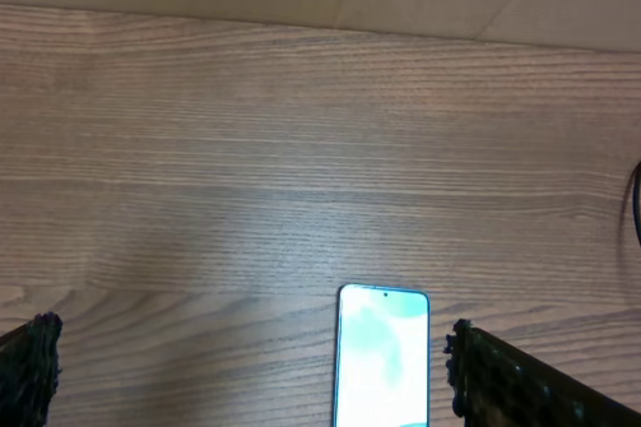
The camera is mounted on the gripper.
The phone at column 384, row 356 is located two hundred seventy-three millimetres from the end effector's fingertips.
